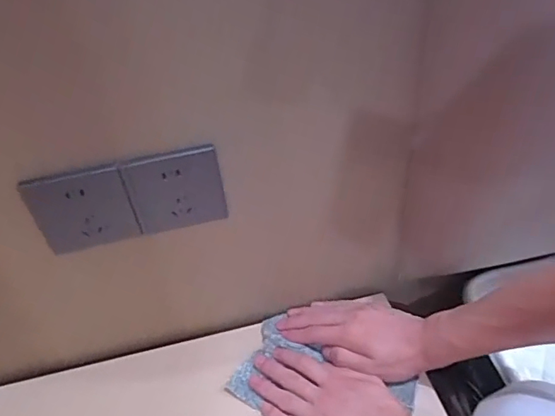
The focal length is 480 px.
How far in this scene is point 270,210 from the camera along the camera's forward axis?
622mm

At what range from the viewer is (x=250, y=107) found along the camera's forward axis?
1.819ft

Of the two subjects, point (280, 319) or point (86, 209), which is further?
point (280, 319)

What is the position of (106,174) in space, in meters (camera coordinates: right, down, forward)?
(-0.153, -0.030, 0.426)

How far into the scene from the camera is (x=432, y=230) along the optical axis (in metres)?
0.600

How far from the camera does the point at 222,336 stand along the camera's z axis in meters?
0.595

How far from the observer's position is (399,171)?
0.567 metres

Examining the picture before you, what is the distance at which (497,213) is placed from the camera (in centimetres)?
56.2

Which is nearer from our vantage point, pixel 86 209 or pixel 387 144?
pixel 86 209

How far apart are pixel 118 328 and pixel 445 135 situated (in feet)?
1.487

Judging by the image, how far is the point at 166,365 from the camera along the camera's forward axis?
22.13 inches

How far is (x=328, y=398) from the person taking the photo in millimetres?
492

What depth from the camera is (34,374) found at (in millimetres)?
585

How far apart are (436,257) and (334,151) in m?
0.194

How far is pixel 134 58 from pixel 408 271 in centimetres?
43.0

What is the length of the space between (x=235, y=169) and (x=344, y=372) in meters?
0.270

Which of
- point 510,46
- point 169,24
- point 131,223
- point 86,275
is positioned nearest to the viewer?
point 510,46

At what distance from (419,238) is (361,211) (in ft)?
0.266

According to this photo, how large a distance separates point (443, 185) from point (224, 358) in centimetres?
33.0

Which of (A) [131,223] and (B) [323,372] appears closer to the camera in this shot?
(A) [131,223]

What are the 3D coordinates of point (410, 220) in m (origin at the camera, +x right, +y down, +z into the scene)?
(0.169, 0.016, 0.603)

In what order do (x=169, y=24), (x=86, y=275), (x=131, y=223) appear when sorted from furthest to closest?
1. (x=86, y=275)
2. (x=169, y=24)
3. (x=131, y=223)

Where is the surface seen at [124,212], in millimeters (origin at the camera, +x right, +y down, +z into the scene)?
(-145, 4, 452)
